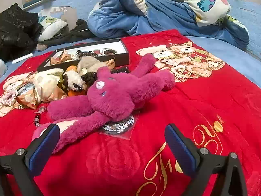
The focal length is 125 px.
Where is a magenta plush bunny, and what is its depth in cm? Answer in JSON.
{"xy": [113, 96], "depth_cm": 17.4}
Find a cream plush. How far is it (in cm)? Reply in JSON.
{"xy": [47, 80], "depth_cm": 25.6}
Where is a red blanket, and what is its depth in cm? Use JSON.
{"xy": [194, 113], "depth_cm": 17.5}
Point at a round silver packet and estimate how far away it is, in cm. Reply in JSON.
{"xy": [119, 123], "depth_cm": 18.7}
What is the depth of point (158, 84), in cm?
16.5
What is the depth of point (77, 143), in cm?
16.4
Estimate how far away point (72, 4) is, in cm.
100.0
